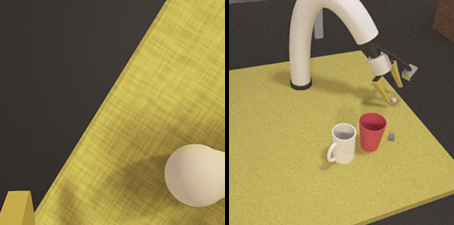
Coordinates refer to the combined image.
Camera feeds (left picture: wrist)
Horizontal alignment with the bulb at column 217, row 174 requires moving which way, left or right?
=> Right.
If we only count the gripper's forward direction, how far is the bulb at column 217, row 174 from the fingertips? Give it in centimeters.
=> Approximately 1.1 centimetres.
